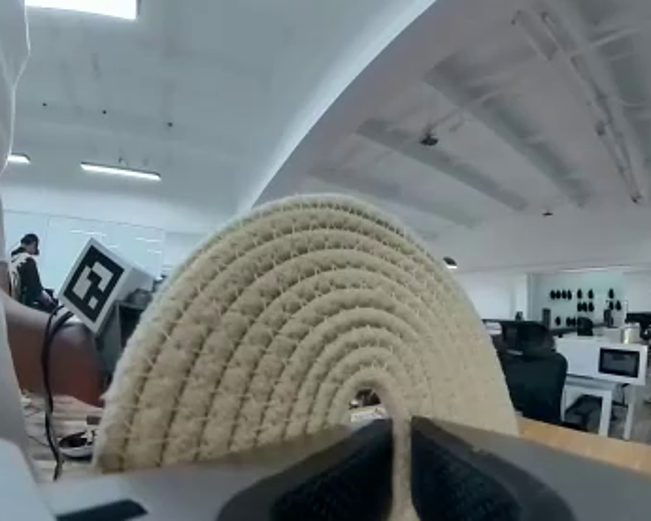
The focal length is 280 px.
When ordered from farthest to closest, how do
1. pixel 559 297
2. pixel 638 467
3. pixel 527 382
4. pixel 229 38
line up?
pixel 559 297, pixel 229 38, pixel 527 382, pixel 638 467

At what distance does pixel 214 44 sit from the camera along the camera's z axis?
268.5 centimetres

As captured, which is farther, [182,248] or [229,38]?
[182,248]

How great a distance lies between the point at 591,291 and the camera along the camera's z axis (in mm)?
4234

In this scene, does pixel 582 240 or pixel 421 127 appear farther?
pixel 582 240

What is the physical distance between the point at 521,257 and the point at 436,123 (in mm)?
4393

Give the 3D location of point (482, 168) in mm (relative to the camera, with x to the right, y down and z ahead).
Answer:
(2676, -1688, 4411)

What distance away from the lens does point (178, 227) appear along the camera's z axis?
5.337 m

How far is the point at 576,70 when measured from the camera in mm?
1645

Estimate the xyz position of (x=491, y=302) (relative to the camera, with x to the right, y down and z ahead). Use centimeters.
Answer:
(360.7, 91.8, 547.2)

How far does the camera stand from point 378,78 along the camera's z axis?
1102mm

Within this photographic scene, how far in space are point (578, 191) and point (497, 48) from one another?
3.886 metres

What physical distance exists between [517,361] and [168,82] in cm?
458.7

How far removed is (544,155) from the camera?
11.185 ft

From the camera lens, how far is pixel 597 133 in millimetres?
2339

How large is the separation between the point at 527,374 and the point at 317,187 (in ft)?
17.257

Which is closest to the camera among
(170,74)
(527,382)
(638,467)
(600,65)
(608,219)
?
(638,467)

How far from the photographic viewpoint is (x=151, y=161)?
494.9cm

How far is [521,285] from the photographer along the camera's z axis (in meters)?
5.090

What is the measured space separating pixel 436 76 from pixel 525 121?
139.9 centimetres

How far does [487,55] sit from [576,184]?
3504 millimetres

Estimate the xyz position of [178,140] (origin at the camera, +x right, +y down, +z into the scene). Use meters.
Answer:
(-2.447, -1.927, 4.486)

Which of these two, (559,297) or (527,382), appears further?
(559,297)
